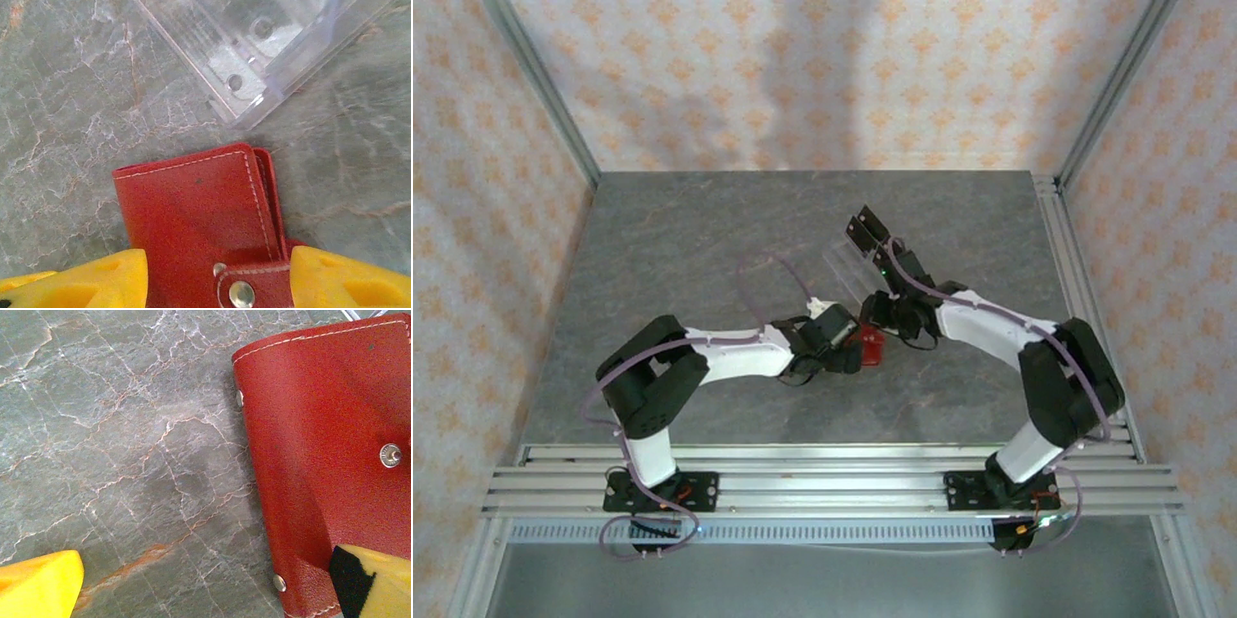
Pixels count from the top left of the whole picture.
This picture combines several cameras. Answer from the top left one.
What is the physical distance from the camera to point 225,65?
0.14 metres

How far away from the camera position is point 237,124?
0.14m

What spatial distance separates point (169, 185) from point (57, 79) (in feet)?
0.33

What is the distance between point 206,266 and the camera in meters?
0.14

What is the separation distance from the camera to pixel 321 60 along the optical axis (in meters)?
0.12

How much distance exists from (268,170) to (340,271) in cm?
5.9

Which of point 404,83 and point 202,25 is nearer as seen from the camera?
point 404,83

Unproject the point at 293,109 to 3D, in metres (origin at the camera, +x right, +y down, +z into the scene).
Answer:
(0.036, -0.018, 0.128)

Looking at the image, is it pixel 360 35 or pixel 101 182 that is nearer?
pixel 360 35

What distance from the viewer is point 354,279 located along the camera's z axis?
0.231ft

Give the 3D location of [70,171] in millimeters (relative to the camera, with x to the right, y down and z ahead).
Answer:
(-79, 10, 190)

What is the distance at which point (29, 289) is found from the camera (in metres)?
0.07

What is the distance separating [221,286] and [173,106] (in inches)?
3.20

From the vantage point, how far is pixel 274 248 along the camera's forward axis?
124 millimetres

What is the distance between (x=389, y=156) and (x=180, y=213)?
85 millimetres

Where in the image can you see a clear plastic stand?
(262,22)

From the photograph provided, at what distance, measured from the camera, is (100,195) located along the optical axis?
18.2 cm
